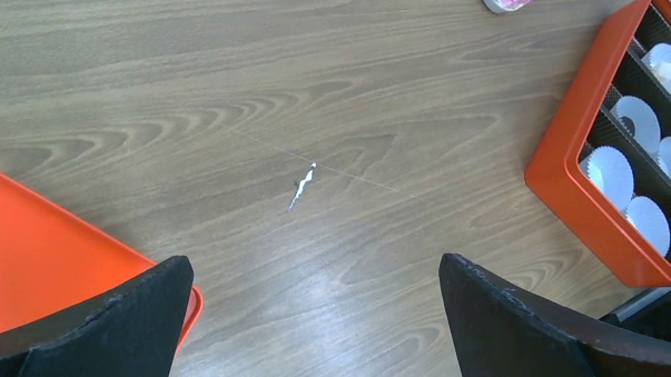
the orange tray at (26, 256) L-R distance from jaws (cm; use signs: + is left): +18.7
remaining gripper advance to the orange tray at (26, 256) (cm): 7.5
